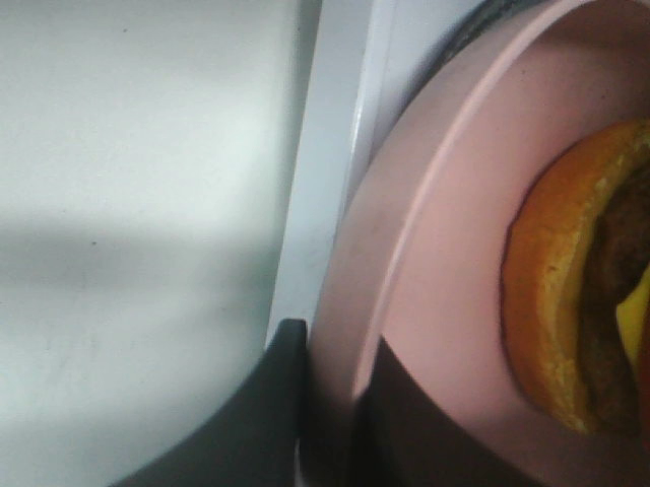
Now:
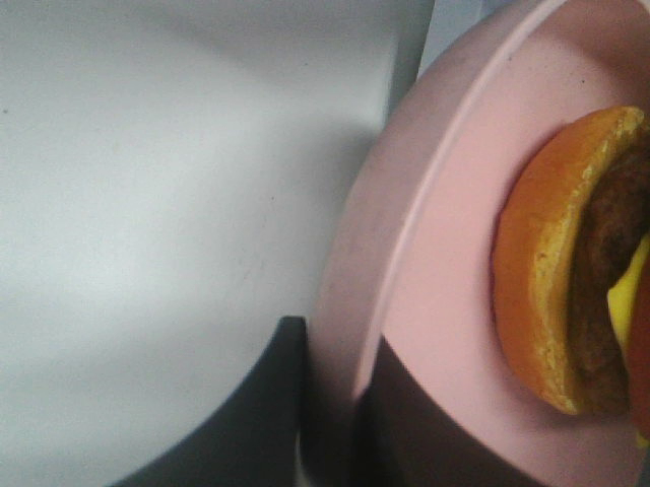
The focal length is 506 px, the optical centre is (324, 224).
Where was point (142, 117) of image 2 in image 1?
out of view
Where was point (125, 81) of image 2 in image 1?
out of view
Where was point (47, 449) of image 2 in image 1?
out of view
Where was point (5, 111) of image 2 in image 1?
out of view
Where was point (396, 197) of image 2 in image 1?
moved
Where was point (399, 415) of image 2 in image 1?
on the gripper
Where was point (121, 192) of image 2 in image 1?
out of view
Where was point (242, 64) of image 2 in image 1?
out of view
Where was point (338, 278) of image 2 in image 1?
moved
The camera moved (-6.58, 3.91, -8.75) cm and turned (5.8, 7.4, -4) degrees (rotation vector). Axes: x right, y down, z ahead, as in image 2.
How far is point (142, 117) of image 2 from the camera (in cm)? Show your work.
Match in image 1: out of view, so can't triangulate
Depth by eye ≈ 18.4 cm
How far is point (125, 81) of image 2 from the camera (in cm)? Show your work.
Match in image 1: out of view, so can't triangulate
Depth by eye ≈ 17.9 cm
